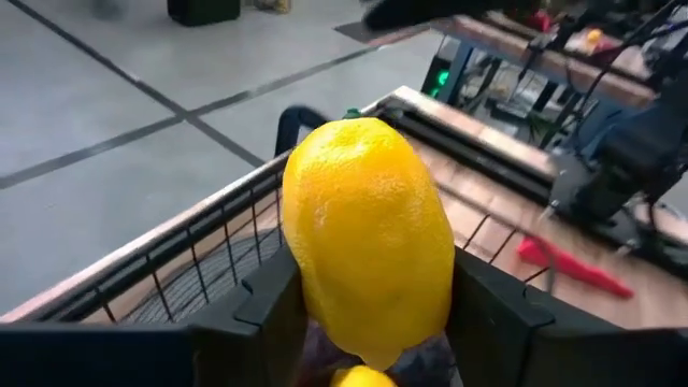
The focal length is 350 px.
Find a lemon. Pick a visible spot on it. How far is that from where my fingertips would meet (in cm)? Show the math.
Where the fingertips would meet: at (378, 257), depth ≈ 11.0 cm
Lemon: at (368, 239), depth ≈ 7.9 cm
Ahead = object depth - fingertip depth = 7.9 - 11.0 = -3.1 cm
Right of the fingertips ≈ -0.5 cm
Down from the fingertips ≈ -0.9 cm
Distance = √(ahead² + right² + down²) = √((-3.1)² + (-0.5)² + (-0.9)²) = 3.3 cm
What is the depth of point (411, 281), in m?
0.08
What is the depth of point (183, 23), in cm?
287.2
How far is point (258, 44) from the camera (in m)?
2.93
